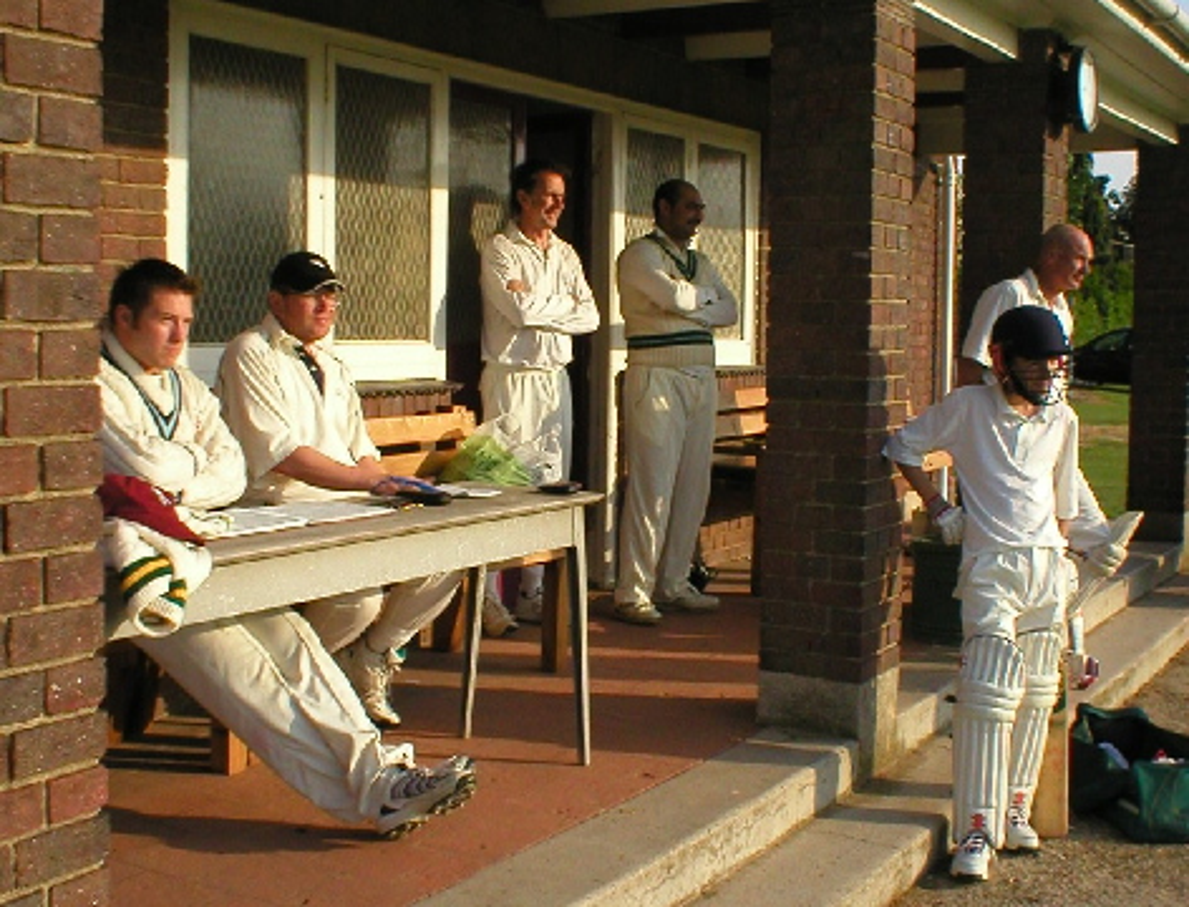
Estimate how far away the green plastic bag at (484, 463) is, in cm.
529.3
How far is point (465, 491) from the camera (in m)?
4.828
